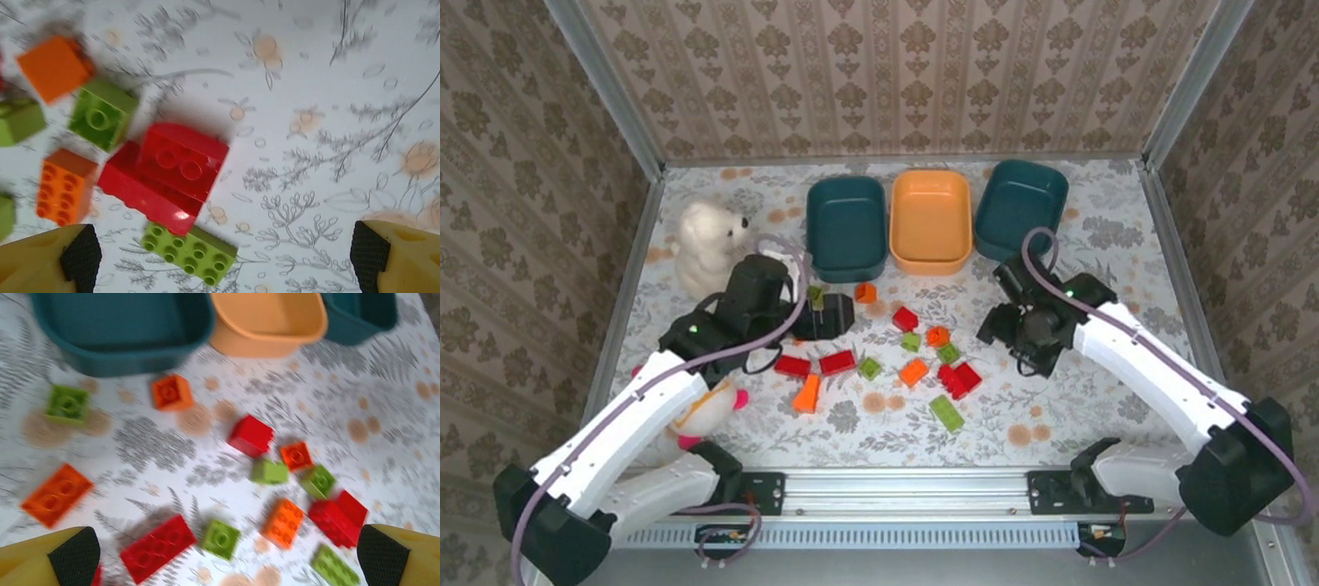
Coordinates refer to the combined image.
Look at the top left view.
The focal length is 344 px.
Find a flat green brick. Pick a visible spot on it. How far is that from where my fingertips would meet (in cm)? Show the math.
Where the fingertips would meet: pixel (225, 237), depth ≈ 9.3 cm
Flat green brick: pixel (190, 252), depth ≈ 23.6 cm
Ahead = object depth − fingertip depth = 23.6 − 9.3 = 14.3 cm
Right of the fingertips ≈ -2.3 cm
Down from the fingertips ≈ 6.5 cm
Straight-line distance = √(ahead² + right² + down²) = √(14.3² + (-2.3)² + 6.5²) = 15.9 cm
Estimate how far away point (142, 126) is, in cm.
22.2
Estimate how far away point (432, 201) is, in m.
0.196
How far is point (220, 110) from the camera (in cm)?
20.7
